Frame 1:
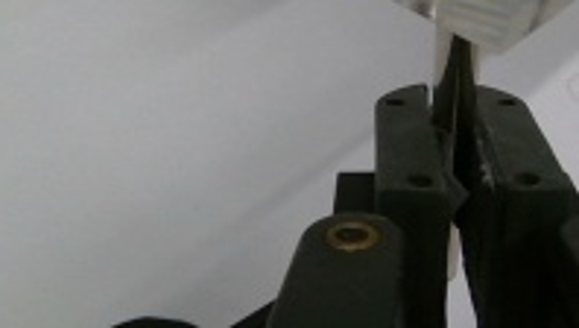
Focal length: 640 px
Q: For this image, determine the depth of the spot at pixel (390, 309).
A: 6.3 centimetres
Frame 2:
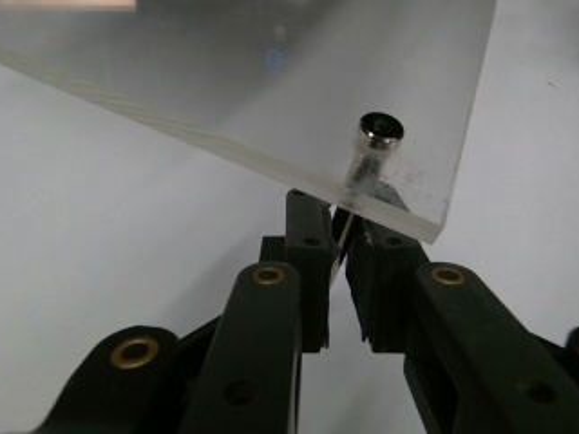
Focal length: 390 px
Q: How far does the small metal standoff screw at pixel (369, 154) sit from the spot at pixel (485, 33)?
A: 16.9 centimetres
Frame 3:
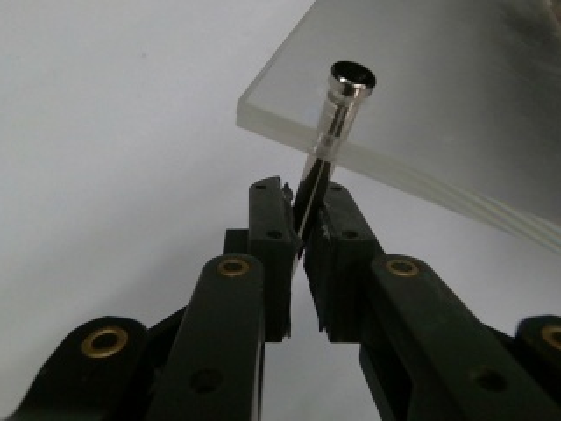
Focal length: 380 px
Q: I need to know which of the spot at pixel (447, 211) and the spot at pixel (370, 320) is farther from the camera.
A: the spot at pixel (447, 211)
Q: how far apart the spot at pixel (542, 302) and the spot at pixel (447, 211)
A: 5.1 centimetres
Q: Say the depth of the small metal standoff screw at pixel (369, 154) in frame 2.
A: 9.0 centimetres
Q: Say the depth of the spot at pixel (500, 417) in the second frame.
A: 4.6 centimetres
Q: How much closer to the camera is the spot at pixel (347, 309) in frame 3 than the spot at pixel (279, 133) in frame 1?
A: 9.6 centimetres
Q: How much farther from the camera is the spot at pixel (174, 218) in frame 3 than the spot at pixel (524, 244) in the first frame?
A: 7.2 centimetres
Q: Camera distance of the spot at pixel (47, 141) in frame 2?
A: 15.2 centimetres
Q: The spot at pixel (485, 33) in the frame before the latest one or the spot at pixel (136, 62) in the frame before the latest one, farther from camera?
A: the spot at pixel (485, 33) in the frame before the latest one
